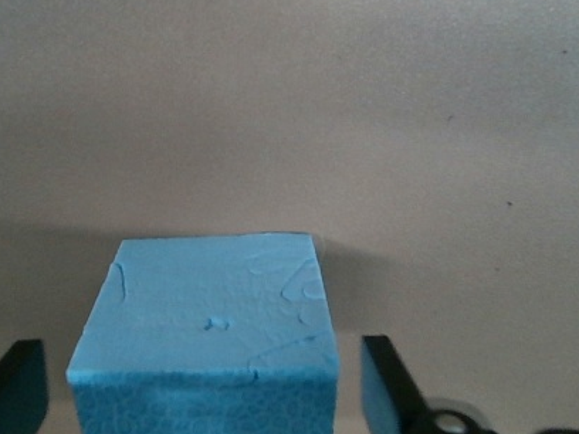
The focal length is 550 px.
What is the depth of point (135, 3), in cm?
14.8
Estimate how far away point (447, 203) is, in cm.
16.7
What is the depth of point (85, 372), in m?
0.12
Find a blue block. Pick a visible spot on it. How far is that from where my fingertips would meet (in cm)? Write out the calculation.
Where the fingertips would meet: at (204, 351), depth ≈ 16.4 cm
Blue block: at (203, 369), depth ≈ 11.7 cm
Forward = object depth - fingertip depth = 11.7 - 16.4 = -4.7 cm
Right of the fingertips ≈ 0.3 cm
Down from the fingertips ≈ -1.3 cm
Distance = √(forward² + right² + down²) = √((-4.7)² + 0.3² + (-1.3)²) = 4.9 cm
